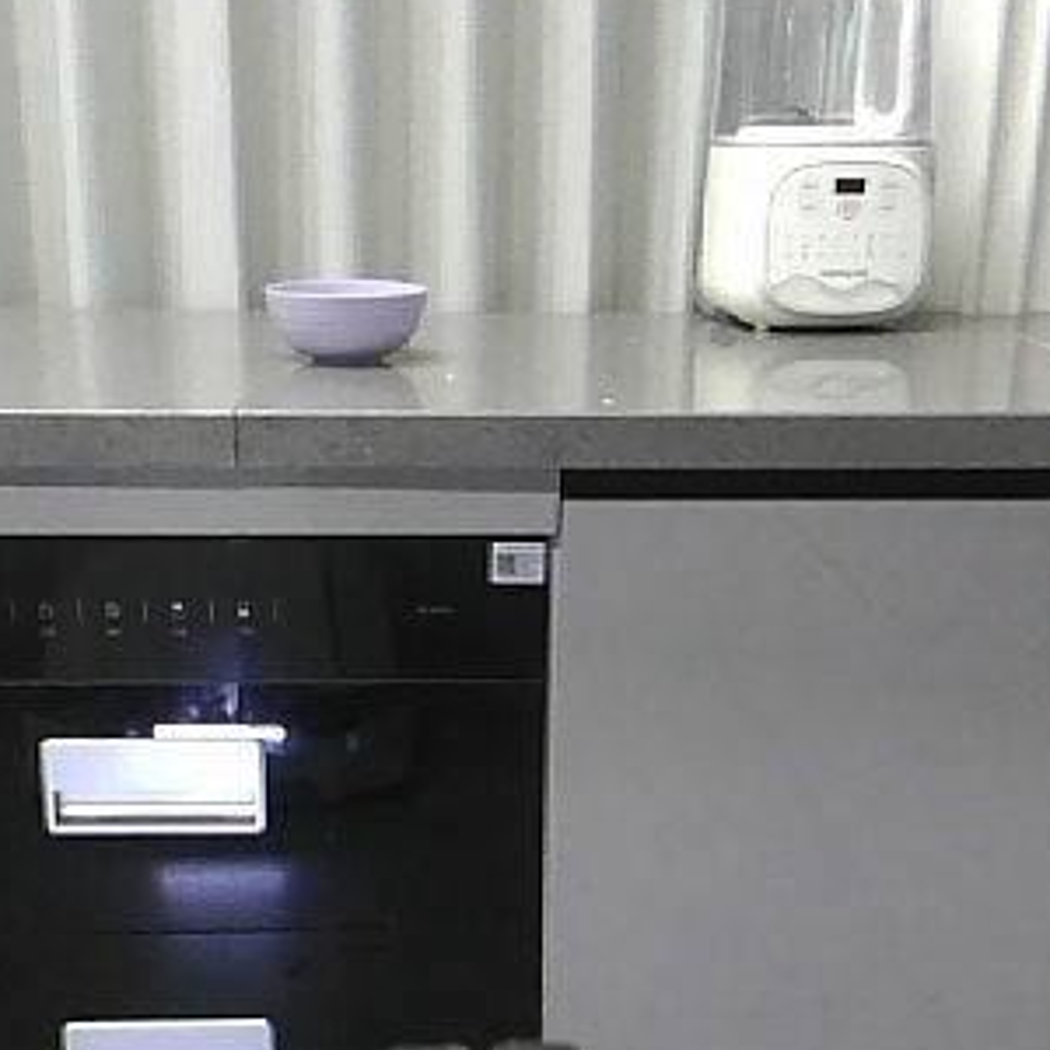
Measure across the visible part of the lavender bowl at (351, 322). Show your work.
True size ~ 11.8 cm
Edge pixels: (274, 322), (418, 322)
Size in pixels = 418 - 274 = 144 px
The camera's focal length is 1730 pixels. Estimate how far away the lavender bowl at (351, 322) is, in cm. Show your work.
Distance = focal length * true size / size in pixels = 1730 * 11.8 / 144 = 141.8 cm
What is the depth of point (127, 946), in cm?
130.6
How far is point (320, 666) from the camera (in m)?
1.234
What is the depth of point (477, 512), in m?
1.197
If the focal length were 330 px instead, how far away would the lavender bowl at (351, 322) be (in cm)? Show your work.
Distance = focal length * true size / size in pixels = 330 * 11.8 / 144 = 27.0 cm
